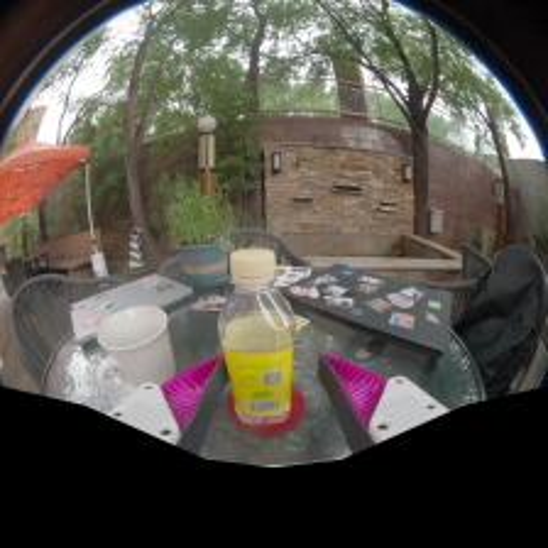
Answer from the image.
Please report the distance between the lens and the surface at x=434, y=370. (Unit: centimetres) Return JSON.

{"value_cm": 21.9}

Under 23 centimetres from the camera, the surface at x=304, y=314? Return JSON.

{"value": false}

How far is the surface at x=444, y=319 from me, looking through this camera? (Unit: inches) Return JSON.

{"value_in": 11.6}

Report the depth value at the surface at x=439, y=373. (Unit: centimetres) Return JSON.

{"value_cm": 21.1}

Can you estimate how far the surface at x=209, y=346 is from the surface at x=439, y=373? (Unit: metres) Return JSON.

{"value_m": 0.359}

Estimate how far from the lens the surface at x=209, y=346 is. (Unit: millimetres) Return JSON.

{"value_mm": 313}

